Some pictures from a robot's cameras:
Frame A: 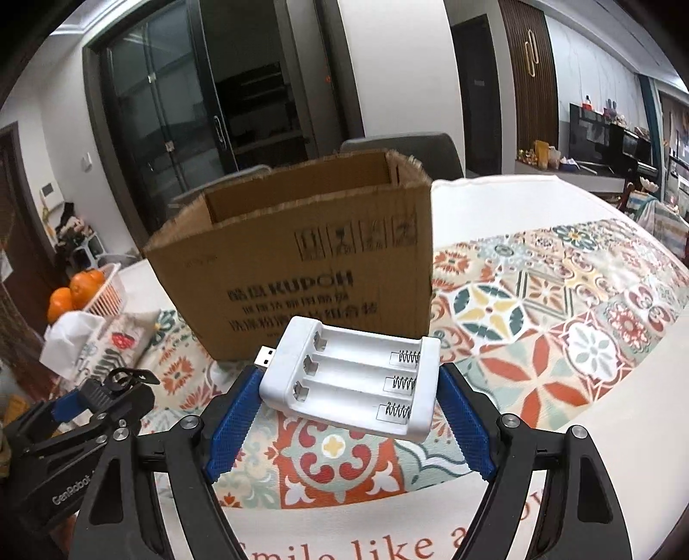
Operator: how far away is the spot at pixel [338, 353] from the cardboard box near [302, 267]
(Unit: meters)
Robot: ~0.085 m
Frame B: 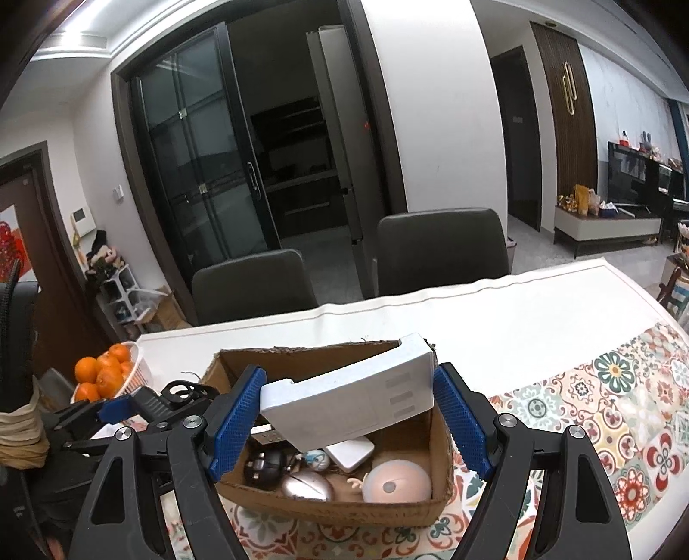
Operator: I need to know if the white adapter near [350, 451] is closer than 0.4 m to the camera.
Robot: yes
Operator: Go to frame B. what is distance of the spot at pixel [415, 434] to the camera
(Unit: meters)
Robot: ~0.287 m
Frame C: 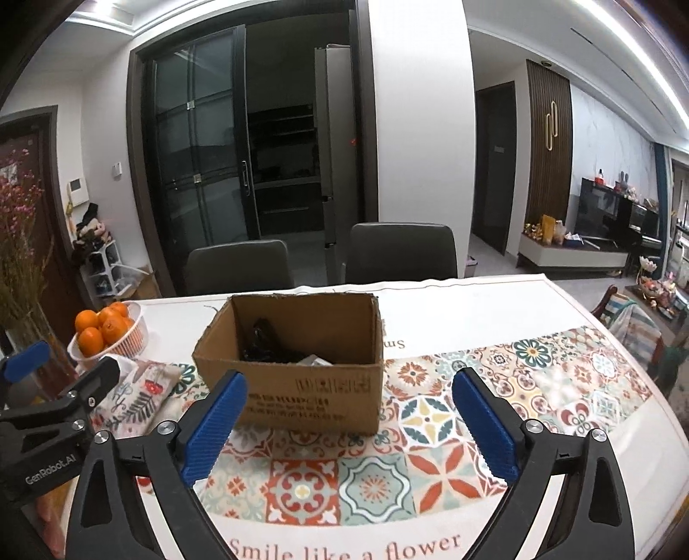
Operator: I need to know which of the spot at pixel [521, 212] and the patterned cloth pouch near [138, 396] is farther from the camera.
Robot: the spot at pixel [521, 212]
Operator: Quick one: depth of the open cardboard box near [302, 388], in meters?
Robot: ~0.286 m
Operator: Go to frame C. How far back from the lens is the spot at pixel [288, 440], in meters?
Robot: ~0.337 m
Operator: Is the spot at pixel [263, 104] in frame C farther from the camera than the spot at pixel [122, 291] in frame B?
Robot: yes
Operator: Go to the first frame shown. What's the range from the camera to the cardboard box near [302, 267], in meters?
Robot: ~0.186 m
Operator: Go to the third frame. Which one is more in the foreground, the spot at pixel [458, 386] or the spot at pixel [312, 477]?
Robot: the spot at pixel [458, 386]
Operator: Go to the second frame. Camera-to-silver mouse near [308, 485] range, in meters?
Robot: ~0.230 m
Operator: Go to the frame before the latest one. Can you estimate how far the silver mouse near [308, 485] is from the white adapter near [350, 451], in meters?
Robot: ~0.061 m
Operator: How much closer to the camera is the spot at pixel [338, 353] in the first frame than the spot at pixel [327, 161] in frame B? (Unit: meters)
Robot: 2.834 m
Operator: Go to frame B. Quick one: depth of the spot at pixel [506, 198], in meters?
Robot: ~1.204 m
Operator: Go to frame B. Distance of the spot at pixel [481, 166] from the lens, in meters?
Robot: ~1.122 m
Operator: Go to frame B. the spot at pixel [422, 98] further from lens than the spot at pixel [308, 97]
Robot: no
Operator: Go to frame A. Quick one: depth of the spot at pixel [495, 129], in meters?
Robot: ~2.181 m
